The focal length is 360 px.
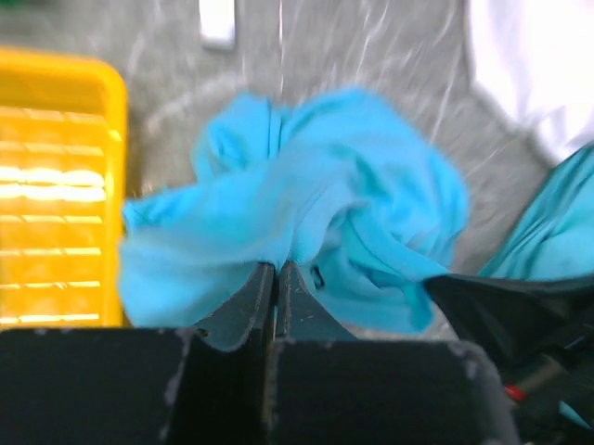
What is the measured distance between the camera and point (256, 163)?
0.863ft

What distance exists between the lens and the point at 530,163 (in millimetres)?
429

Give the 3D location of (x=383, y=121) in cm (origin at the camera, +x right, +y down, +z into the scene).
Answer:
(7.3, -8.5, 30.0)

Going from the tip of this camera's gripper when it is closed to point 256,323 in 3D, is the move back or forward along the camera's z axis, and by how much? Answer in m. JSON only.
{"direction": "back", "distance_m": 0.066}

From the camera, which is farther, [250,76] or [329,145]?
[250,76]

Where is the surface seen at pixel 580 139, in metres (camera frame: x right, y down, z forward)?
(0.315, -0.095, 0.398)

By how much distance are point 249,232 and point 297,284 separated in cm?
8.1

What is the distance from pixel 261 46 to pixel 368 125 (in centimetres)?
13.0

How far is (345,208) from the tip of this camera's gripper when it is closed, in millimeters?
105

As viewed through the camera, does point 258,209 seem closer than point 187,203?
Yes

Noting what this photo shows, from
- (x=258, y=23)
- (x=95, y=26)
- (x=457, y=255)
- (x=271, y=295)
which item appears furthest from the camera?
(x=457, y=255)

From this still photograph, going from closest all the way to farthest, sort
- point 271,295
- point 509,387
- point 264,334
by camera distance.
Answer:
1. point 264,334
2. point 271,295
3. point 509,387

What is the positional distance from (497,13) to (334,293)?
0.37 metres

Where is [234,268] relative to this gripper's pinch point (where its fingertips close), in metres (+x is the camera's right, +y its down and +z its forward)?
(-0.020, 0.000, 0.002)

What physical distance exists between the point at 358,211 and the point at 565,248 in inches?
11.33

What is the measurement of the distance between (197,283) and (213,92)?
0.21m

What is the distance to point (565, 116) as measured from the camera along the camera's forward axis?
1.277 feet

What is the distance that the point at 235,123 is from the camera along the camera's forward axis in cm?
27.3

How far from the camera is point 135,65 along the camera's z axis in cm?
29.8

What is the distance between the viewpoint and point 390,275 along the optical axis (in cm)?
26.2

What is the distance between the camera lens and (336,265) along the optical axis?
0.826 feet

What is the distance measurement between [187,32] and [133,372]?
0.34 meters

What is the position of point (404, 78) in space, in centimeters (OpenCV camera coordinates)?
(11.4, -15.4, 38.0)

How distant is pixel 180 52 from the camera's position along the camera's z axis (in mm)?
310

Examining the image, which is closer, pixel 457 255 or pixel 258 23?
pixel 258 23

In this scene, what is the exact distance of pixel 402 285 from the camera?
10.49 inches

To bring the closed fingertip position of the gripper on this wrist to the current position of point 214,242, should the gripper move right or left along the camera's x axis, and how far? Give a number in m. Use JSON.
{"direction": "left", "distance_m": 0.034}
